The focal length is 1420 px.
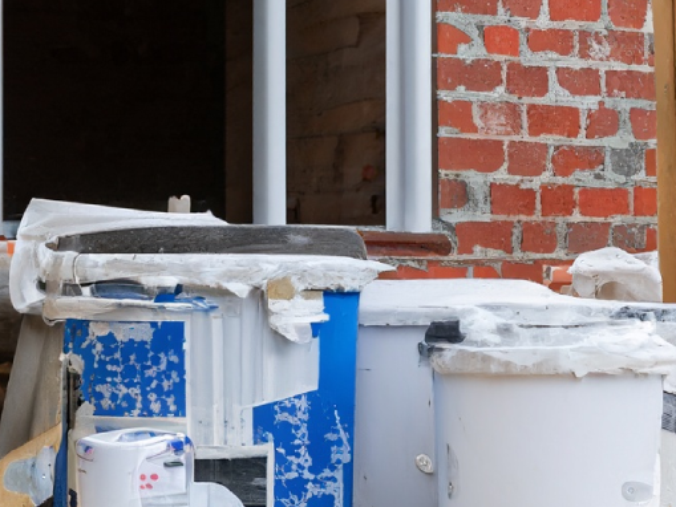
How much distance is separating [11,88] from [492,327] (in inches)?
246

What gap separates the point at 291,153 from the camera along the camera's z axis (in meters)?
5.53

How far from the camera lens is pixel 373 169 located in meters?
4.95

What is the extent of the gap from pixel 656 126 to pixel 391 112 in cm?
91

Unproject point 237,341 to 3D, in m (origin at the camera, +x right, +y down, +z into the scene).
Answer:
(-0.22, 0.19, 3.03)

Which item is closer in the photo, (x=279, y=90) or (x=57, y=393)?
(x=57, y=393)

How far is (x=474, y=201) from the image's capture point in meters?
4.81

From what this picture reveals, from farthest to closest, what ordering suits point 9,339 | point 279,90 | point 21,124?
1. point 21,124
2. point 279,90
3. point 9,339

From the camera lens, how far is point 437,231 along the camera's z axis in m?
4.75

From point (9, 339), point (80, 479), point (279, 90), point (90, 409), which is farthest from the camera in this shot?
point (279, 90)

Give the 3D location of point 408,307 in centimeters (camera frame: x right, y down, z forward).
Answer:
(17, 13, 346)

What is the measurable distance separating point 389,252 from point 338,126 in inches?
28.0

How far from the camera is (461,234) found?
4.78 meters

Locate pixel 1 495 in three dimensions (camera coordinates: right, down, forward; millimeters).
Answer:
(-735, 531, 3082)

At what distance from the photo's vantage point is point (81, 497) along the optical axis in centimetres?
238

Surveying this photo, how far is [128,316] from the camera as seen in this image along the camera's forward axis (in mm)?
3020

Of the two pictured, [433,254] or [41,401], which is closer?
[41,401]

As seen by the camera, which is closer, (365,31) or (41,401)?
(41,401)

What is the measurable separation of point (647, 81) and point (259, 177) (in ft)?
4.87

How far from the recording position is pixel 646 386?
2895 millimetres

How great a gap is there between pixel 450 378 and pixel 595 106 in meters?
2.31

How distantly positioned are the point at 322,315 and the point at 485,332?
0.39 metres

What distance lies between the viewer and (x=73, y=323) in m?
3.09
